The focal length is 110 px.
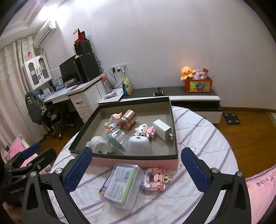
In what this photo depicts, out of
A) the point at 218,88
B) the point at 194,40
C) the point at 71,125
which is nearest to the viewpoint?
the point at 194,40

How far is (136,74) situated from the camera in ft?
4.48

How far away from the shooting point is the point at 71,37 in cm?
114.8

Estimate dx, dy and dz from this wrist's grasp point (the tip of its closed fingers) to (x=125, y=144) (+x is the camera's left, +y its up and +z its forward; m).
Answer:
(0.027, -0.027, 0.124)

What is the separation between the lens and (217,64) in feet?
3.10

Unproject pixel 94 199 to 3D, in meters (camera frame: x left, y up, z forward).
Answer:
(0.096, -0.185, 0.176)

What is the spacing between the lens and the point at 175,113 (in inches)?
14.02

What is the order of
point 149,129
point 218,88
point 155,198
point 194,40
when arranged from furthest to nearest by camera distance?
point 218,88
point 194,40
point 149,129
point 155,198

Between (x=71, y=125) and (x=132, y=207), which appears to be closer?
(x=132, y=207)

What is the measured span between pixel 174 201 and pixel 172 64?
4.481 feet

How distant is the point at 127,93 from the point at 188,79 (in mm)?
785

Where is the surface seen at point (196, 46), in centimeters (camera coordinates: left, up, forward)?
(-73.2, 86.7, 91.4)

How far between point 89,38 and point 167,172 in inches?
69.66

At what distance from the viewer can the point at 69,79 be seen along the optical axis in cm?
147.2

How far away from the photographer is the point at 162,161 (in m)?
0.19

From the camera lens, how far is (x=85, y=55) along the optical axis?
42.97 inches

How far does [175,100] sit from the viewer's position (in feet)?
3.44

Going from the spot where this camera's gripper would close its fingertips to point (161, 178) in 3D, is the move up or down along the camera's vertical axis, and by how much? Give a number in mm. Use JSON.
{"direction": "down", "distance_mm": 82}

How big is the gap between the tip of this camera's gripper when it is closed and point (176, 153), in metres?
0.09

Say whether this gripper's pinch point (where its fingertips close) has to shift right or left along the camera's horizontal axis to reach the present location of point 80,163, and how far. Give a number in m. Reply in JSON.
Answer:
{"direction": "left", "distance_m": 0.052}

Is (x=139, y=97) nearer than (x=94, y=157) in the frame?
No

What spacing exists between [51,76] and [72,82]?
2.965 feet

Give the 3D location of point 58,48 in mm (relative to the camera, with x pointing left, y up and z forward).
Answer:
(1481, 1338, 1296)

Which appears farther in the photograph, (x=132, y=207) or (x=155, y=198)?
(x=155, y=198)

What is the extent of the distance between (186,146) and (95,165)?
0.812 ft

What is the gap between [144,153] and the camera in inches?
9.05

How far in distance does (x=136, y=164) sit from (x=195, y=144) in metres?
0.16
